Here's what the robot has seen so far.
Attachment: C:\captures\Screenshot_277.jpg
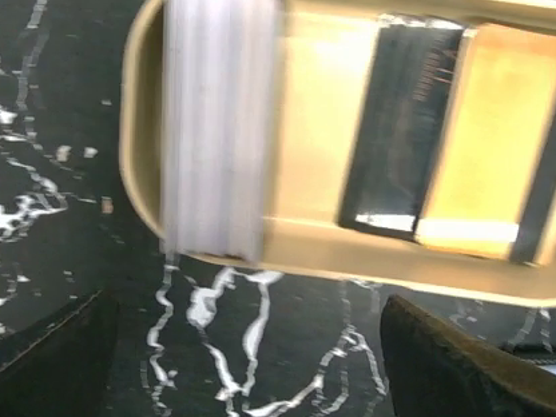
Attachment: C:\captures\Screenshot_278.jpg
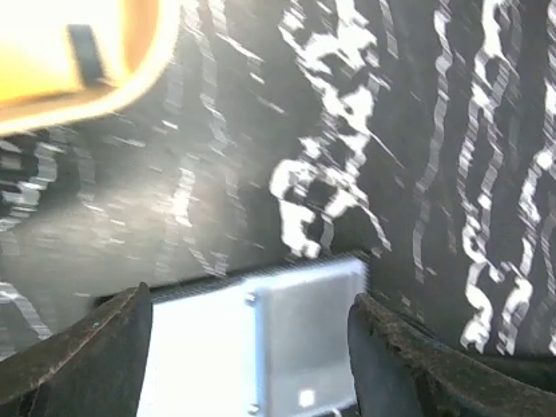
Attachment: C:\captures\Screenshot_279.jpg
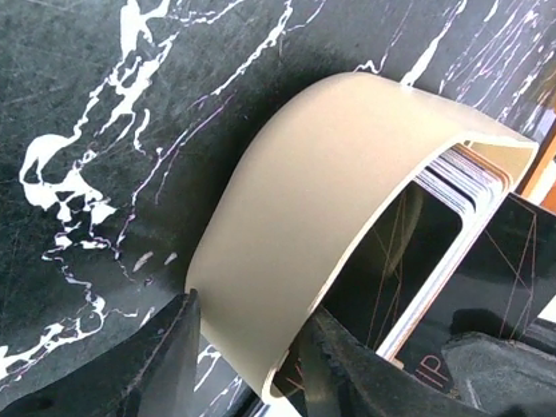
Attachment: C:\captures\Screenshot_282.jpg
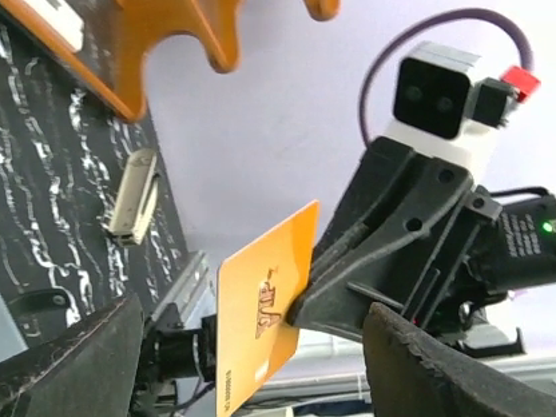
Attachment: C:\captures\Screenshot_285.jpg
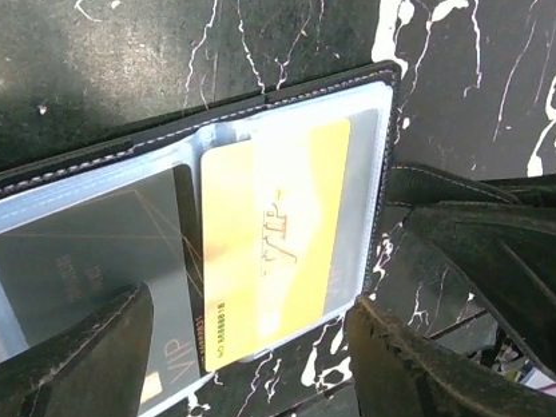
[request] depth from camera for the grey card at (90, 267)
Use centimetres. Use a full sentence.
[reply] In this image, the depth of the grey card at (90, 267) is roughly 13.8 cm.
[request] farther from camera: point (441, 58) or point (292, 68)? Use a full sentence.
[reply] In this photo, of point (441, 58) and point (292, 68), the more distant one is point (441, 58).
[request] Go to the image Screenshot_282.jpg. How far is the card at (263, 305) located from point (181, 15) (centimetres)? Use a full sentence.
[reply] In the real scene, the card at (263, 305) and point (181, 15) are separated by 59.3 cm, point to point.
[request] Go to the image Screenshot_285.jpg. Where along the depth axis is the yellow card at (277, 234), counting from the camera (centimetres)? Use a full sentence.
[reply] The camera's distance to the yellow card at (277, 234) comes out to 17.3 cm.
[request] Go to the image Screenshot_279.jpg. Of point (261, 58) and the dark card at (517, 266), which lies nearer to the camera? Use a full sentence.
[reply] Of point (261, 58) and the dark card at (517, 266), the lower depth value goes to point (261, 58).
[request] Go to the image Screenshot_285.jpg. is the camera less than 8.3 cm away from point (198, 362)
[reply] No.
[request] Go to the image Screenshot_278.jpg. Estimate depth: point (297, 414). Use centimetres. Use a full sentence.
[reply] Seen from the camera, point (297, 414) lies at a depth of 30.3 cm.
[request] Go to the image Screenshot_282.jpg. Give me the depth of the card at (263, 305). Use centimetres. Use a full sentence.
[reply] Looking through the camera, the card at (263, 305) is about 19.3 cm away.
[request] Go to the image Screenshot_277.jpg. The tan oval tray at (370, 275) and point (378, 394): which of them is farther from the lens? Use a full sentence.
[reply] Of the tan oval tray at (370, 275) and point (378, 394), the one farther from the camera is point (378, 394).
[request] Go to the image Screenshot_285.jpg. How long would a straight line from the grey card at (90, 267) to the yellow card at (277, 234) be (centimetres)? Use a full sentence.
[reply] From the grey card at (90, 267) to the yellow card at (277, 234) it is 6.2 cm.
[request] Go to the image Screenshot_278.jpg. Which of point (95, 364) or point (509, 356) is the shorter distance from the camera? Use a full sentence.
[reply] Of point (95, 364) and point (509, 356), the one in front from the camera's view is point (95, 364).
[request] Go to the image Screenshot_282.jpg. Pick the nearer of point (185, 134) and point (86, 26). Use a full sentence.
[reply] Depth-wise, of point (185, 134) and point (86, 26), the nearer is point (86, 26).
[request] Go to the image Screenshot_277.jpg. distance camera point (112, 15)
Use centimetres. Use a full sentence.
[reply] Relative to the camera, point (112, 15) sits at a depth of 20.6 cm.
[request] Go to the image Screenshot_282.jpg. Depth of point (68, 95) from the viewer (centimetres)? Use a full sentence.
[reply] Measured from the camera, point (68, 95) is 57.6 cm away.
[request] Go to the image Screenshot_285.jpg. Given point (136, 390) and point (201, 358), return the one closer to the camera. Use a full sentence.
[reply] Depth-wise, of point (136, 390) and point (201, 358), the nearer is point (136, 390).
